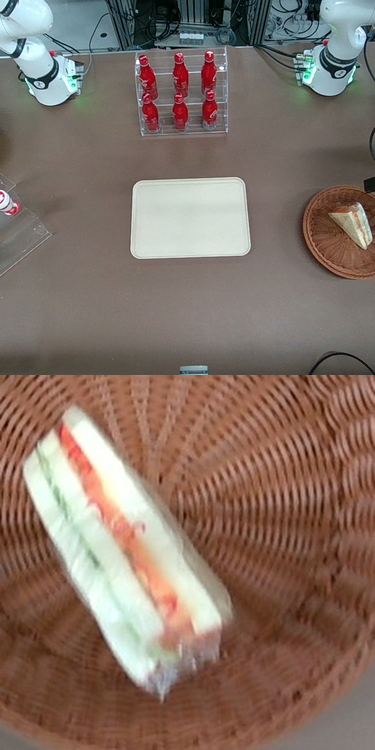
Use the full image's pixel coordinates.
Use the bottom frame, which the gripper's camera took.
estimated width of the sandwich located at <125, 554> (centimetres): 5.7
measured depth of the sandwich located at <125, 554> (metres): 0.292
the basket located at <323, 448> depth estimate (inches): 14.0
